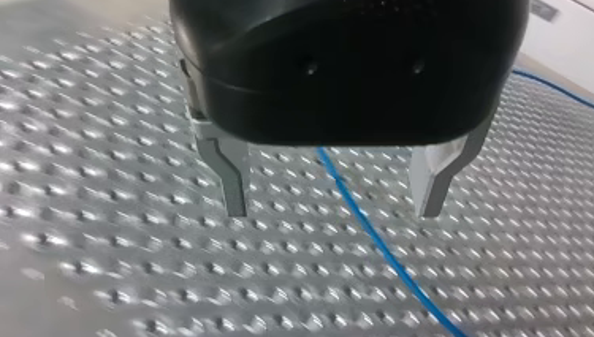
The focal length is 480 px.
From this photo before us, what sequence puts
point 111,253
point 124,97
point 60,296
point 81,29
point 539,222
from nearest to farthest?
1. point 60,296
2. point 111,253
3. point 124,97
4. point 81,29
5. point 539,222

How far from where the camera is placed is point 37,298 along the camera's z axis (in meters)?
0.187

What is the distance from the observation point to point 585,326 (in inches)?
11.60

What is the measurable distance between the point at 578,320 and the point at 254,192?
21.6 centimetres

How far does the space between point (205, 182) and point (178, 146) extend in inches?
1.19

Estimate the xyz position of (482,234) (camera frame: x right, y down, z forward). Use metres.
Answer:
(0.125, 0.045, 0.325)

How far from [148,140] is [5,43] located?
0.107 m

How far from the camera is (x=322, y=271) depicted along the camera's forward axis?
0.820ft

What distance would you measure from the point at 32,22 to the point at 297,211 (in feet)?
0.690

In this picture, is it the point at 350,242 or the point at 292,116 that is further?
the point at 350,242

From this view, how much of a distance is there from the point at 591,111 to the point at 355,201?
45.4cm

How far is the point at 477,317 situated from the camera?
0.267 meters

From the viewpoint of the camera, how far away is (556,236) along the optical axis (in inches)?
14.11

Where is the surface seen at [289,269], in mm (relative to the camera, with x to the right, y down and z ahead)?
(-4, 51, 242)

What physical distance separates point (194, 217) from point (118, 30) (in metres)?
0.174

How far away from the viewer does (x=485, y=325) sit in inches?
10.41

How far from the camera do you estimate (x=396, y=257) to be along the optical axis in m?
0.279

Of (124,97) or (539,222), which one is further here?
(539,222)

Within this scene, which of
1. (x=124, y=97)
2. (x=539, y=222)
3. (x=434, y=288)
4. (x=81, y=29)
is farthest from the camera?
(x=539, y=222)

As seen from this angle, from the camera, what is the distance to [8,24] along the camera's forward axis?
0.303 metres

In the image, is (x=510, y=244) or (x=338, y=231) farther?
(x=510, y=244)

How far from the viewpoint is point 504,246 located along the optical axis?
1.067 feet

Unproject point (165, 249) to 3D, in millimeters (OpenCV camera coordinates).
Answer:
(-61, 38, 224)
